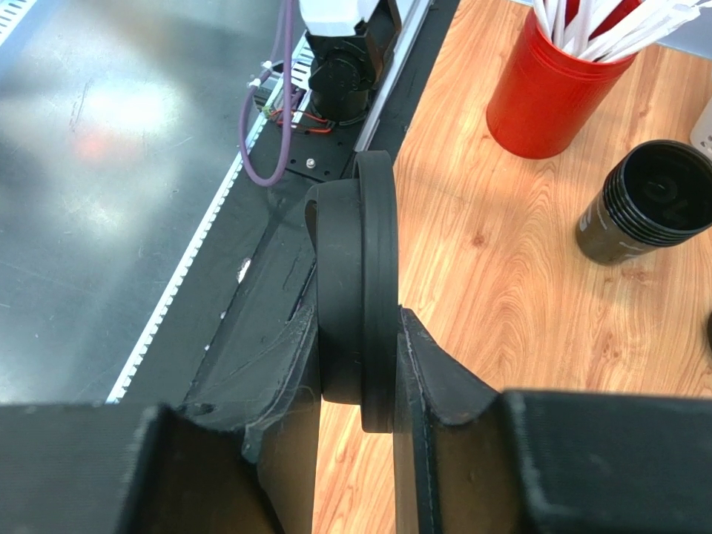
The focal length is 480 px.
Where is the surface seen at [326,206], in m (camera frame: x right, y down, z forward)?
(-0.008, -0.016, 0.131)

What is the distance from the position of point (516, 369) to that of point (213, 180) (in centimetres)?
37.7

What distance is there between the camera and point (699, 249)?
1.700 ft

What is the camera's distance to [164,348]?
0.47 m

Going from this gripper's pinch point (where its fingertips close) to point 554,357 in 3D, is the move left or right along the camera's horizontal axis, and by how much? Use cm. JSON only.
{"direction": "right", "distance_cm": 19.9}

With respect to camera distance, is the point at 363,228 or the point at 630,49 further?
the point at 630,49

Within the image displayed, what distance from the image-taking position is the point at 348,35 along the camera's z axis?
0.42 metres

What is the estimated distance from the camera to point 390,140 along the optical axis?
0.57 m

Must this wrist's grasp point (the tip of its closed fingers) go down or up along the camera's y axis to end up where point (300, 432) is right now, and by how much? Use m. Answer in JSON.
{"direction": "down", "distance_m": 0.018}

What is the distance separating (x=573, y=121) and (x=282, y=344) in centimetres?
47.8

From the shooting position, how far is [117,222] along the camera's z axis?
51.0 centimetres

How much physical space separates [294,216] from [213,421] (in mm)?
460

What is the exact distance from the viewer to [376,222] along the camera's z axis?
0.12m

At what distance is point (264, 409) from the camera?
0.243 feet

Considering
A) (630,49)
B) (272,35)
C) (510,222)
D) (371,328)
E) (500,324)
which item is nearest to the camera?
(371,328)

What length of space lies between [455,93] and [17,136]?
1.686ft

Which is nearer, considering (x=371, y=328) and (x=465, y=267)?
(x=371, y=328)

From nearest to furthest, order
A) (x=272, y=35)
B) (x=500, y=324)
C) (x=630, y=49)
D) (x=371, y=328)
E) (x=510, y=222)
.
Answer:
(x=371, y=328) → (x=630, y=49) → (x=500, y=324) → (x=510, y=222) → (x=272, y=35)

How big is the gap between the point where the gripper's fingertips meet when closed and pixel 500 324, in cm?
37.1

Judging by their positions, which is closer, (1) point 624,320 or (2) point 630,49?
(2) point 630,49

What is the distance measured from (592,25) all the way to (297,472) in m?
0.50

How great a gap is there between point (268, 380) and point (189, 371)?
1.331 feet

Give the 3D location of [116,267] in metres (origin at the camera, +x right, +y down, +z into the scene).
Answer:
(-0.248, 0.000, 0.494)

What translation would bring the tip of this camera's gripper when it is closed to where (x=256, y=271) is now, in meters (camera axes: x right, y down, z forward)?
(-0.102, -0.012, 0.347)

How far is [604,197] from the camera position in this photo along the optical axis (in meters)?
0.43

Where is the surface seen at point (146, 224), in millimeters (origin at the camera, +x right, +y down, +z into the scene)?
(-224, -46, 510)

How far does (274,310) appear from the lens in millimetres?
485
